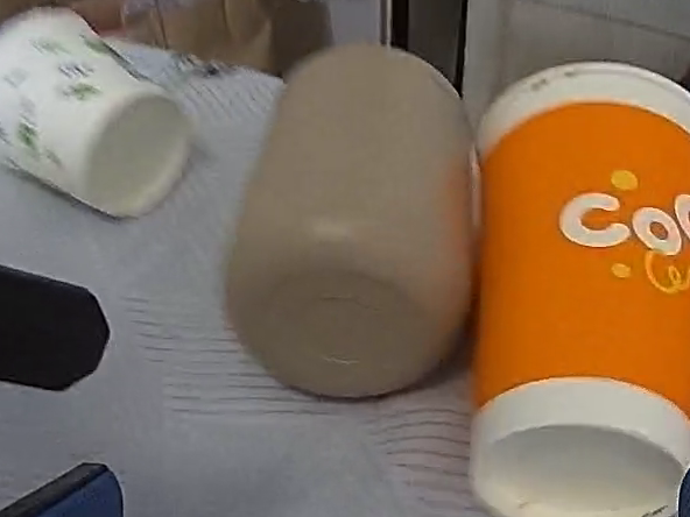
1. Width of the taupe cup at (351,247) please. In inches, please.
2.7 inches
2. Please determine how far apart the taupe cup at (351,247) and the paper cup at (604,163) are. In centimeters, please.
8.1 centimeters
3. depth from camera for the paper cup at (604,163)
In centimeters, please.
25.4 centimeters
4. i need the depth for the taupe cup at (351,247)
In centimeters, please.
23.3 centimeters
